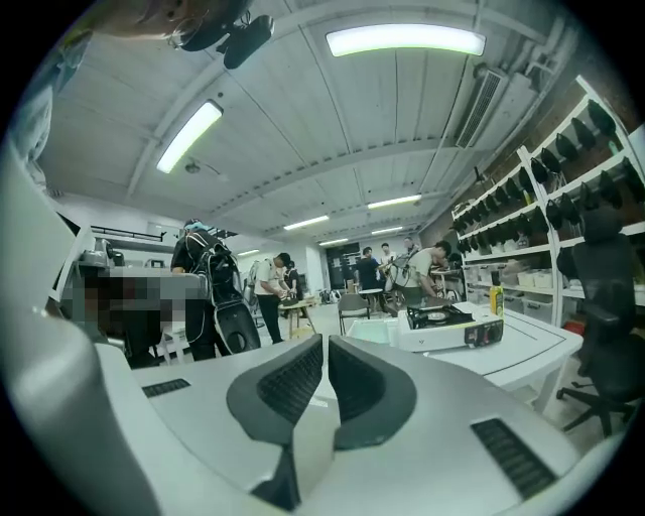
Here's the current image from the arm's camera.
Input: Say how much deeper the surface at (240,186) sits than the surface at (361,131). Report lengths in feet.
Output: The range offset of the surface at (240,186) beyond the surface at (361,131) is 2.8 ft.
Input: Does the stove near (448,324) appear closer to the camera than the surface at (344,201) in this picture?
Output: Yep
Input: Does the surface at (238,140) fall at a range of less than 2 ft from the camera?
Output: Nope
Input: need distance the surface at (211,194) to the stove near (448,324)
Report lengths in feet.
Output: A string stretched from the surface at (211,194) to the stove near (448,324) would measure 12.6 ft.
Input: How much farther into the scene does the surface at (443,194) lie than the surface at (368,162) (feet)?
Output: Measured from the camera, the surface at (443,194) sits behind the surface at (368,162) by 4.1 ft.
Input: What is the depth value of the surface at (211,194) (feet)?
Output: The surface at (211,194) sits 8.4 ft from the camera.
